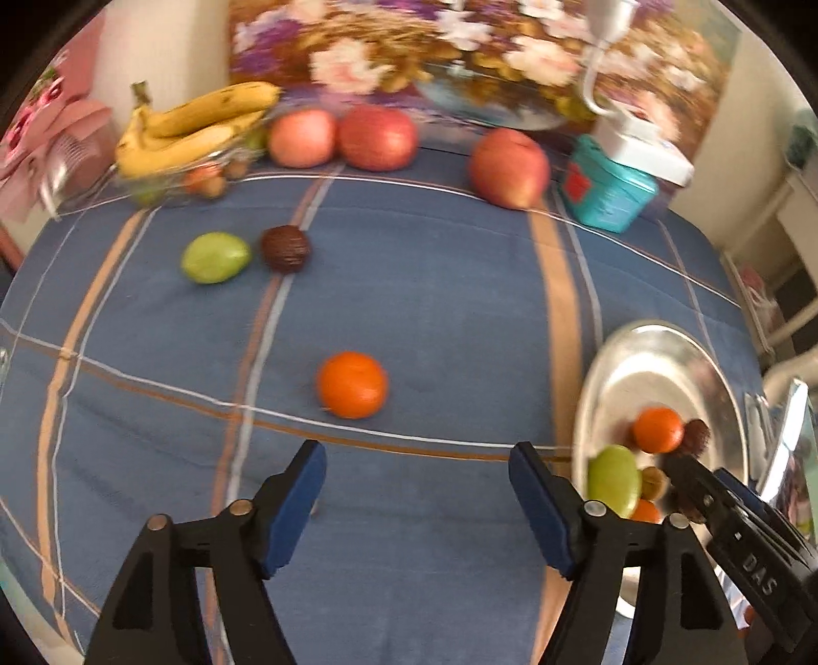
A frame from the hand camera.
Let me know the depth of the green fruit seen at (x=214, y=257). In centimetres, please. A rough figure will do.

18

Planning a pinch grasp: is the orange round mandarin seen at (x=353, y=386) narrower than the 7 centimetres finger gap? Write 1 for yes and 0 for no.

1

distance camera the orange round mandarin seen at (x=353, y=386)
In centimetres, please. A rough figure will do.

16

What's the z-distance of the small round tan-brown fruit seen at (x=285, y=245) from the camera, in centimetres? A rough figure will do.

19

